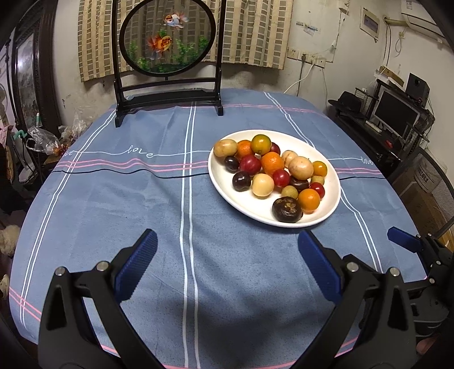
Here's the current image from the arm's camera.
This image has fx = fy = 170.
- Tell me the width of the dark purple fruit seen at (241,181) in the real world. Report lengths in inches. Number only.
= 1.2
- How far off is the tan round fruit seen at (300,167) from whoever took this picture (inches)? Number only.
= 10.9
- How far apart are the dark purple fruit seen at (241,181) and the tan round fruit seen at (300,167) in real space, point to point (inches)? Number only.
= 4.1
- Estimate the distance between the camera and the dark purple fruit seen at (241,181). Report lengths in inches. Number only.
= 11.1
